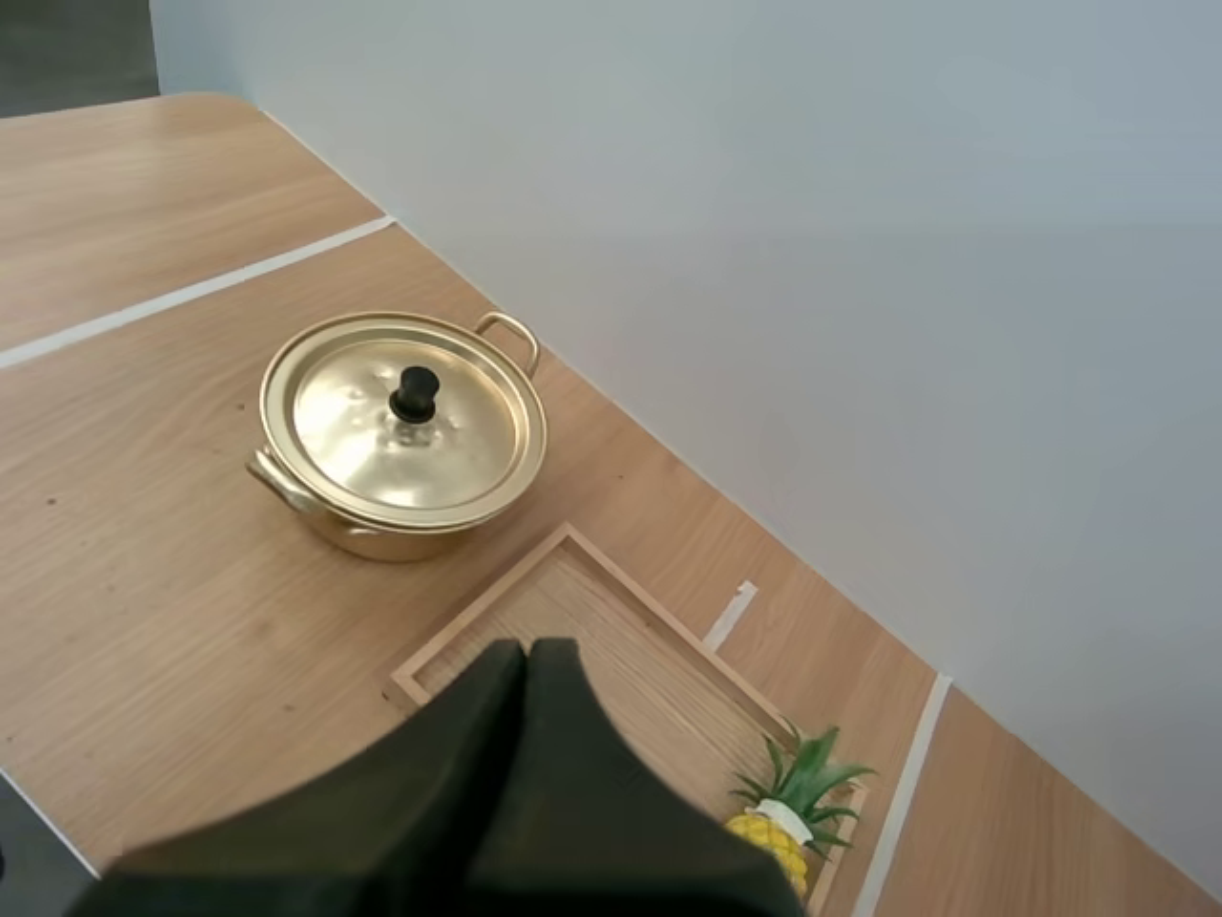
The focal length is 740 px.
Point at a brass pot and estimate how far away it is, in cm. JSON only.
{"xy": [405, 428], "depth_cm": 43.8}
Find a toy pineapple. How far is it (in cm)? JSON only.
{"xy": [787, 820], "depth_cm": 39.1}
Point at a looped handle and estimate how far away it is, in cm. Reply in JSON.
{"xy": [489, 319], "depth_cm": 51.3}
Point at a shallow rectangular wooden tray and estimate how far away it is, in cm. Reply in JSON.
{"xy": [694, 721], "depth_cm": 46.8}
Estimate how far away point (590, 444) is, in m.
0.594
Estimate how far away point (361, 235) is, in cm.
64.6
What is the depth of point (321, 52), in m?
0.620
